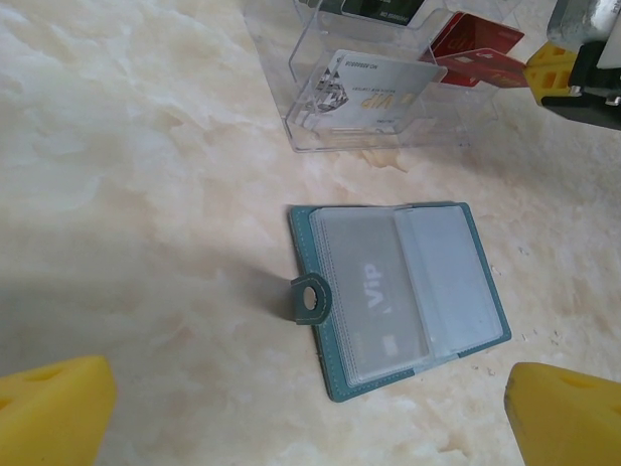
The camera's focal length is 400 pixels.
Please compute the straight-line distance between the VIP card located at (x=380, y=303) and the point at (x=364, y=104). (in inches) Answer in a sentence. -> The segment joining the VIP card located at (x=380, y=303) and the point at (x=364, y=104) has a length of 4.8in.
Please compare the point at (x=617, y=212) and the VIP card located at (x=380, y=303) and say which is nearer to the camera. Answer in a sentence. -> Of the two, the point at (x=617, y=212) and the VIP card located at (x=380, y=303), the one nearest the camera is the VIP card located at (x=380, y=303).
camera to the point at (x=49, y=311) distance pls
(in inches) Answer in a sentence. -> The camera sees the point at (x=49, y=311) at a depth of 5.8in.
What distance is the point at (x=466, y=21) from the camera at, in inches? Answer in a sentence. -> From the lens, the point at (x=466, y=21) is about 9.8in away.
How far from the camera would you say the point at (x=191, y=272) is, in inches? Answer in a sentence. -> From the viewpoint of this photo, the point at (x=191, y=272) is 7.1in away.
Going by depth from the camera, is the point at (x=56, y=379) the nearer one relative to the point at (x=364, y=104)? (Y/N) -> Y.
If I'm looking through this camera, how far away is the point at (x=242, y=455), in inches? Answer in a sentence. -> The camera sees the point at (x=242, y=455) at a depth of 6.5in.
